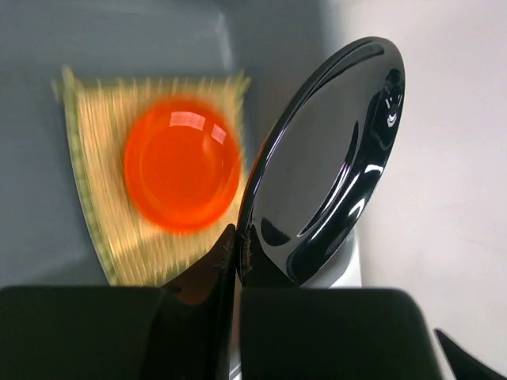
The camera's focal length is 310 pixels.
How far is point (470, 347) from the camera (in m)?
0.651
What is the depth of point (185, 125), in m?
0.340
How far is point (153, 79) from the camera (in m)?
0.327
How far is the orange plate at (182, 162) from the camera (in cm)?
34.0
